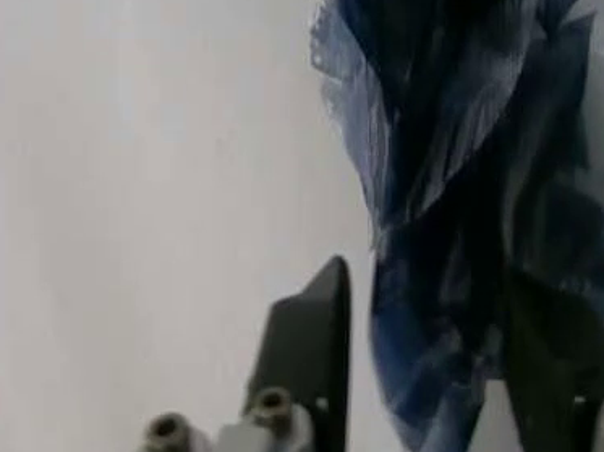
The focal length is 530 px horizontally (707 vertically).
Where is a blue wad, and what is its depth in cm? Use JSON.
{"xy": [449, 42], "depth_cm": 10.3}
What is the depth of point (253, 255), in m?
0.206
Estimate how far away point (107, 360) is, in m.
0.305
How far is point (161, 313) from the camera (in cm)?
25.7
